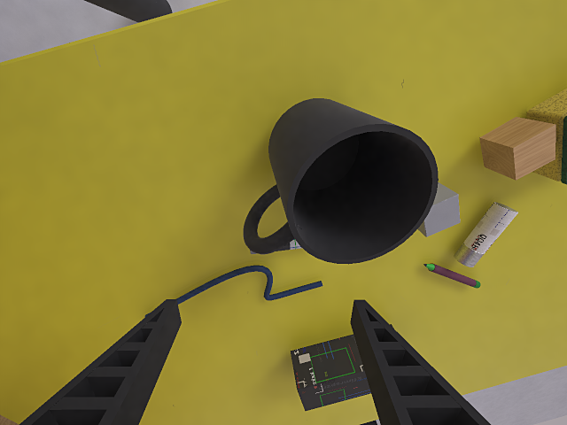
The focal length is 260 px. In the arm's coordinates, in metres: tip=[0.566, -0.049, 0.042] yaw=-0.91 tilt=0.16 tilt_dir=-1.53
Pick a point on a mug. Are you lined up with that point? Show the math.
Mug: pixel (344, 183)
Going straight down, the gripper lands at: (255, 201)
Gap right in the image ≈ 0.073 m
Gap up in the image ≈ 0.018 m
Image right, in the arm's axes = (cos(yaw), sin(yaw)) = (cos(-0.91), sin(-0.91)) = (0.614, -0.790)
Image up, in the arm's axes = (-sin(yaw), cos(yaw)) = (0.790, 0.614)
Move = gap right * image right + gap up * image up = 0.073 * (0.614, -0.790) + 0.018 * (0.790, 0.614) = (0.059, -0.047) m
Target = tip + move = (0.566, -0.049) + (0.059, -0.047) = (0.625, -0.096) m
Length of the move = sqrt(0.059^2 + (-0.047)^2) = 0.075 m
Lined up (within 0.02 m)? 0.075 >= 0.02, so no
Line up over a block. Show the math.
Block: pixel (518, 147)
Going straight down, the gripper lands at: (255, 201)
Gap right in the image ≈ 0.200 m
Gap up in the image ≈ 0.051 m
Image right, in the arm's axes = (cos(yaw), sin(yaw)) = (cos(-0.91), sin(-0.91)) = (0.614, -0.790)
Image up, in the arm's axes = (-sin(yaw), cos(yaw)) = (0.790, 0.614)
Move = gap right * image right + gap up * image up = 0.200 * (0.614, -0.790) + 0.051 * (0.790, 0.614) = (0.163, -0.127) m
Target = tip + move = (0.566, -0.049) + (0.163, -0.127) = (0.729, -0.176) m
Length of the move = sqrt(0.163^2 + (-0.127)^2) = 0.207 m
Already lined up (within 0.02 m)? 0.207 >= 0.02, so no
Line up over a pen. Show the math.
Pen: pixel (453, 275)
Going straight down, the gripper lands at: (255, 201)
Gap right in the image ≈ 0.222 m
Gap up in the image ≈ -0.105 m
Image right, in the arm's axes = (cos(yaw), sin(yaw)) = (cos(-0.91), sin(-0.91)) = (0.614, -0.790)
Image up, in the arm's axes = (-sin(yaw), cos(yaw)) = (0.790, 0.614)
Move = gap right * image right + gap up * image up = 0.222 * (0.614, -0.790) + (-0.105) * (0.790, 0.614) = (0.053, -0.240) m
Target = tip + move = (0.566, -0.049) + (0.053, -0.240) = (0.619, -0.289) m
Length of the move = sqrt(0.053^2 + (-0.240)^2) = 0.246 m
Already lined up (within 0.02 m)? 0.246 >= 0.02, so no
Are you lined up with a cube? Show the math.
Cube: pixel (441, 212)
Going straight down, the gripper lands at: (255, 201)
Gap right in the image ≈ 0.154 m
Gap up in the image ≈ -0.003 m
Image right, in the arm's axes = (cos(yaw), sin(yaw)) = (cos(-0.91), sin(-0.91)) = (0.614, -0.790)
Image up, in the arm's axes = (-sin(yaw), cos(yaw)) = (0.790, 0.614)
Move = gap right * image right + gap up * image up = 0.154 * (0.614, -0.790) + (-0.003) * (0.790, 0.614) = (0.092, -0.124) m
Target = tip + move = (0.566, -0.049) + (0.092, -0.124) = (0.658, -0.173) m
Length of the move = sqrt(0.092^2 + (-0.124)^2) = 0.154 m
Lined up (within 0.02 m)? 0.154 >= 0.02, so no
